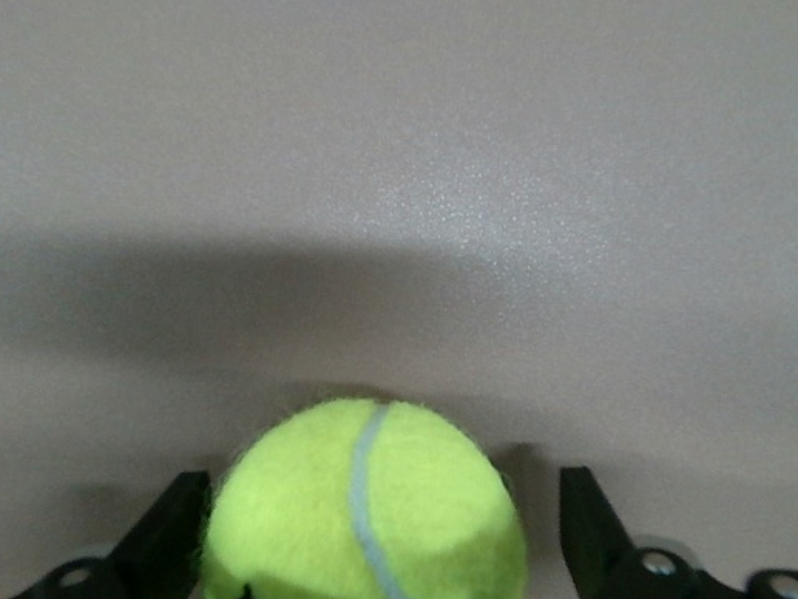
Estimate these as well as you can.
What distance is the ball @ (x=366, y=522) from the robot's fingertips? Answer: 6.1 centimeters.
